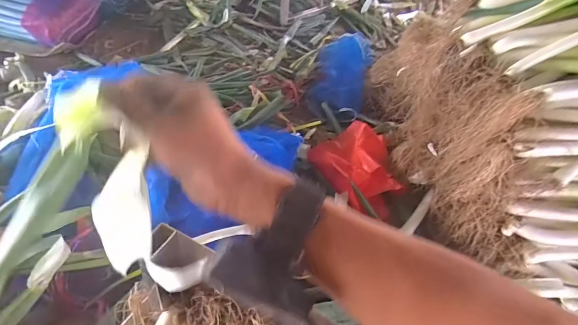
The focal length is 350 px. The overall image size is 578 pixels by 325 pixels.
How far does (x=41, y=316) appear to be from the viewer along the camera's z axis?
0.619 meters

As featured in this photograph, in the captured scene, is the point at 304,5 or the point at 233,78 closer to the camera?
the point at 233,78

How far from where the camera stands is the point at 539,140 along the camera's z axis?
67.6cm

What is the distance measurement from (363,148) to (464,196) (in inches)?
11.70

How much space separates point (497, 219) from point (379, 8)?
4.025ft

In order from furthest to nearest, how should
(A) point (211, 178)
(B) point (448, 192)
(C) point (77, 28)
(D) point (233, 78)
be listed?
(C) point (77, 28), (D) point (233, 78), (B) point (448, 192), (A) point (211, 178)

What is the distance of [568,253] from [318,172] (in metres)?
0.551

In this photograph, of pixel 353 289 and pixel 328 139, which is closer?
pixel 353 289

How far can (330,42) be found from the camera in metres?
1.308

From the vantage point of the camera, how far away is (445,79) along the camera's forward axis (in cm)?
79.4

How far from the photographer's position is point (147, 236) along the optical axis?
0.996ft

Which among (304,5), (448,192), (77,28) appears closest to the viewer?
(448,192)

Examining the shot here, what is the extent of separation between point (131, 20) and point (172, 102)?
132.8cm

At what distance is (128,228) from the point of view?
300 mm

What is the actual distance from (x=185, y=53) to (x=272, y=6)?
0.485 meters

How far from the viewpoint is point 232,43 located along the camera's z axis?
4.219ft

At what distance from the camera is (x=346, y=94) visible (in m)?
1.063

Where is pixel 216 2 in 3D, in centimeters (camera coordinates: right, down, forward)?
(-29.7, -65.8, 145.5)

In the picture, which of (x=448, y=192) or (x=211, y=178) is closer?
(x=211, y=178)

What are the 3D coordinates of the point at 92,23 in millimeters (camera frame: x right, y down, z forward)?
(-716, -507, 1294)

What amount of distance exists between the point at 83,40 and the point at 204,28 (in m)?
0.428

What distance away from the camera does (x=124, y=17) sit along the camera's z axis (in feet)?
4.511

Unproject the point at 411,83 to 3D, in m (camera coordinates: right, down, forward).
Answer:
(0.315, -0.205, 0.914)
